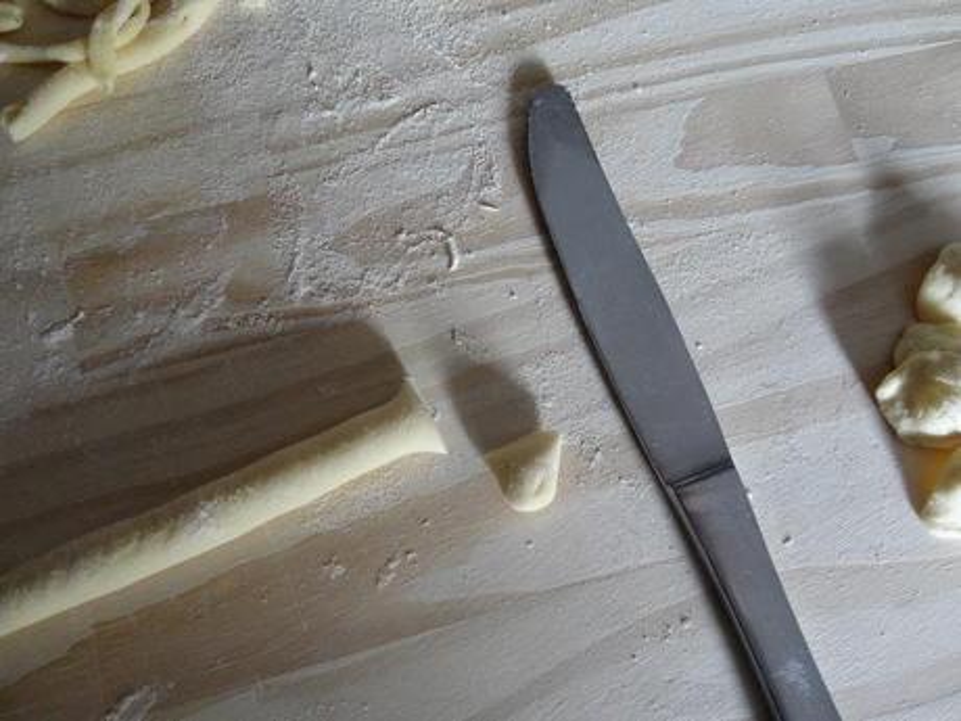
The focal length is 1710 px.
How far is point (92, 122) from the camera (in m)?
0.46
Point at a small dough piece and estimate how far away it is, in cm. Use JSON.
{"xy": [527, 471], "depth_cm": 44.2}
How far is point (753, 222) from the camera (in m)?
0.47
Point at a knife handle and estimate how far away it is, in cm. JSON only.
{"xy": [753, 594], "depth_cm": 44.1}
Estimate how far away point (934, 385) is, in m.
0.45
